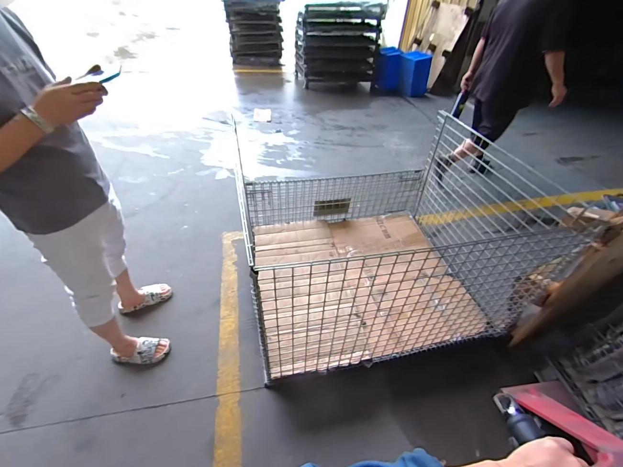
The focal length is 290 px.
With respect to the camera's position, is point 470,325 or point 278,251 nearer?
point 470,325

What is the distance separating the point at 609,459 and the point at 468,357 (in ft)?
2.166

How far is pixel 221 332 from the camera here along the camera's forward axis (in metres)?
1.533

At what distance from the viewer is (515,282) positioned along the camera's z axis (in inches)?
49.70

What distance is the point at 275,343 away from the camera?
124.6 centimetres

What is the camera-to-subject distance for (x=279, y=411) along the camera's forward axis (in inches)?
49.74

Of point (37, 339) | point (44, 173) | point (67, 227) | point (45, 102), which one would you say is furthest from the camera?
point (37, 339)

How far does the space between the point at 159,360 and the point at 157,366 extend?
0.096 feet

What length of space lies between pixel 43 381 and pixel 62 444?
34.4cm

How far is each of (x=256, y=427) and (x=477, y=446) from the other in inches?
41.68

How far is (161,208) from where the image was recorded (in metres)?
2.237

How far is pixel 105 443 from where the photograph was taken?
1.146 metres

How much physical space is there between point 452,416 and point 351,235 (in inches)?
43.67

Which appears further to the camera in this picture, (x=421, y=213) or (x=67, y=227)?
(x=421, y=213)

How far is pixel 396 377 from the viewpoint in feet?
4.641

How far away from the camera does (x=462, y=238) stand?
1.644 metres

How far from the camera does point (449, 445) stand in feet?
4.427

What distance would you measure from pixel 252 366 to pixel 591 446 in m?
1.270

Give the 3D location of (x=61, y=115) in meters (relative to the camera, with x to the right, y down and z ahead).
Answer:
(-0.637, -0.301, 0.741)

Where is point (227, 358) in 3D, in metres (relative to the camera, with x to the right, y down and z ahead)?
(-0.416, 0.620, 1.444)

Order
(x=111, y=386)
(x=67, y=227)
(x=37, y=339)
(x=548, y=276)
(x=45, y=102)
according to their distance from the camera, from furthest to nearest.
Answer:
(x=37, y=339), (x=111, y=386), (x=548, y=276), (x=67, y=227), (x=45, y=102)

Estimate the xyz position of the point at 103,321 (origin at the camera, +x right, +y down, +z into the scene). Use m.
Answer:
(-0.838, 0.354, 1.175)

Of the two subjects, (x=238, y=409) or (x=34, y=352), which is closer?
(x=238, y=409)
